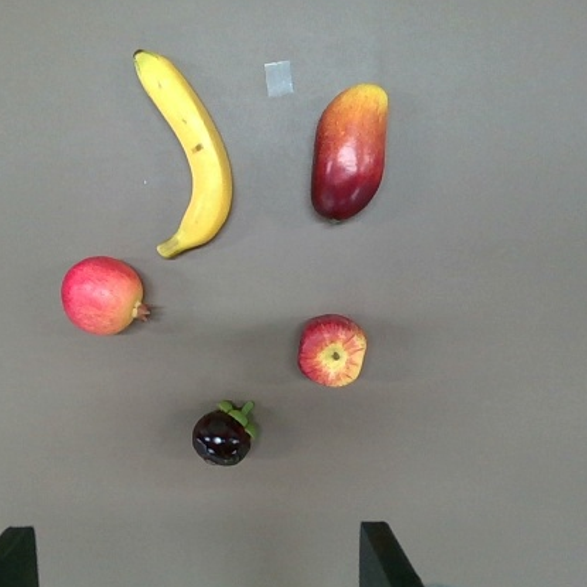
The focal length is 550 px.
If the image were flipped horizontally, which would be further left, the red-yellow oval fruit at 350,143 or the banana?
the red-yellow oval fruit
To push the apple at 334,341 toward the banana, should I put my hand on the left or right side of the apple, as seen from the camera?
right
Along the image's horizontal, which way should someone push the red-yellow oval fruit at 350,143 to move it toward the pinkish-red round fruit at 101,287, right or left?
left
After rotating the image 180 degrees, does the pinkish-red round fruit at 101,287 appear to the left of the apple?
no
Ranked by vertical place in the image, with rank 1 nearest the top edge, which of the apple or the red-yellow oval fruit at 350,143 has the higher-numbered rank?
the apple
